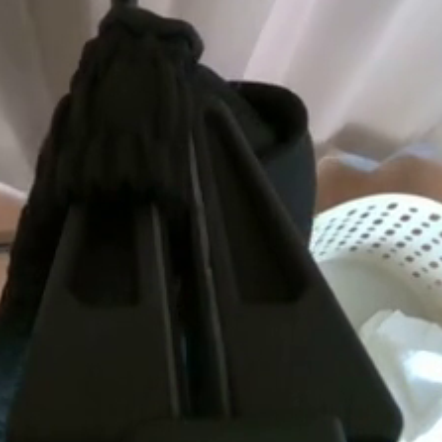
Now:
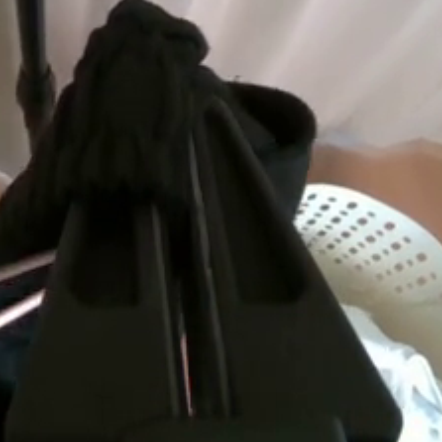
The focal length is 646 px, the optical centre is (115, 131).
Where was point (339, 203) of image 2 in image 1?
[421, 214]
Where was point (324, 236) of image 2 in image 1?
[403, 248]
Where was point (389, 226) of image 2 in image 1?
out of view
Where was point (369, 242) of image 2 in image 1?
out of view
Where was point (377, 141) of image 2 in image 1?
out of view
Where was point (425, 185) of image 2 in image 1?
out of view
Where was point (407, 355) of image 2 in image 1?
out of view
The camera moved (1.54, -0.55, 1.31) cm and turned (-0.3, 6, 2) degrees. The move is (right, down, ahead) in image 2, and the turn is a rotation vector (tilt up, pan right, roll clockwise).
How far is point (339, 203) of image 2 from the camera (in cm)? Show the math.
Match in image 1: (421, 214)
Lens distortion: small
Corrected for the turn = (421, 214) rotated by (0.3, -6, -2) degrees = (344, 198)
Disparity in x = 344 - 339 = 5 px, too small to triangulate
Estimated depth ≈ 110.9 cm
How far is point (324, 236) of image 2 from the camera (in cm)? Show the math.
Match in image 1: (403, 248)
Lens distortion: small
Corrected for the turn = (403, 248) rotated by (0.3, -6, -2) degrees = (329, 231)
Disparity in x = 329 - 324 = 5 px, too small to triangulate
Estimated depth ≈ 123.1 cm
